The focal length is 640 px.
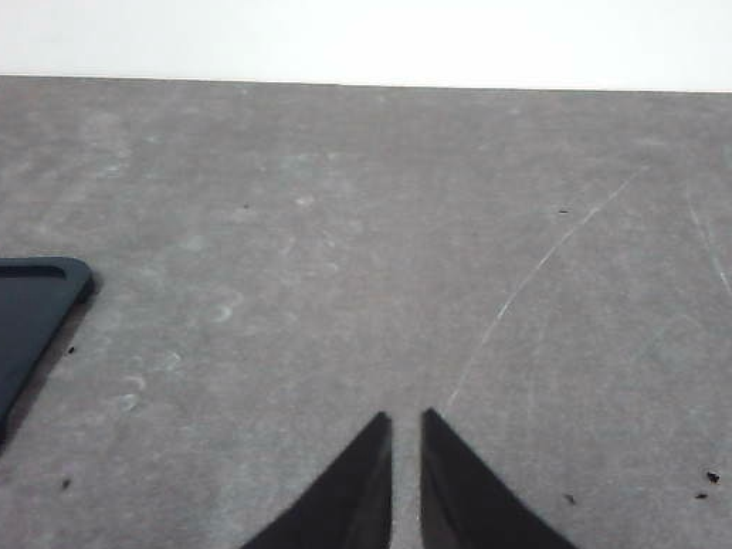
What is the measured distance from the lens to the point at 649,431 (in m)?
0.278

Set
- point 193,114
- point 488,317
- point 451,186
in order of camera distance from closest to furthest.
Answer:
point 488,317, point 451,186, point 193,114

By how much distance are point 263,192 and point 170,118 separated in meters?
0.182

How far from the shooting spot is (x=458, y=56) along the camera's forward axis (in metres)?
0.674

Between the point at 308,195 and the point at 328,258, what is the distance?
9.0 centimetres

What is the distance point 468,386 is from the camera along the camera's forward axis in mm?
303

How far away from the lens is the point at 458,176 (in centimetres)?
50.6

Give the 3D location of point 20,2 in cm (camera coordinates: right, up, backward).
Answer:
(-34.5, 27.3, -66.4)

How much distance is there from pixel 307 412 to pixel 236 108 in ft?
1.377

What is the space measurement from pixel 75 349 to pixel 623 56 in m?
0.600

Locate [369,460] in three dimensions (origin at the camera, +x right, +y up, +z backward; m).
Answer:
(0.001, -0.029, -0.100)

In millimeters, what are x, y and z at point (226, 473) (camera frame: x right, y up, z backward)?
(-56, -80, -260)

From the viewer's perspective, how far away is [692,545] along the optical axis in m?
0.231

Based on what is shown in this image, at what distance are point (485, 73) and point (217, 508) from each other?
563 millimetres

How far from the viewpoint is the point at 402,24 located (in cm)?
66.0

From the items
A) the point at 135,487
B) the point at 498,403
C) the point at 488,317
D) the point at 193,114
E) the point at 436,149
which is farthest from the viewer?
the point at 193,114

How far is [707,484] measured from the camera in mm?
254

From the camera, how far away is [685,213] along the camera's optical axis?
45.7 cm

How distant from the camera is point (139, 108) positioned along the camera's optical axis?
2.048 feet

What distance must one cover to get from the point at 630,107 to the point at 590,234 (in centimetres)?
30.2

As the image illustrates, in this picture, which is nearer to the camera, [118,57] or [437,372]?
[437,372]

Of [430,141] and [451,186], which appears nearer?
[451,186]

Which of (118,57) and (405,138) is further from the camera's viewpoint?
(118,57)
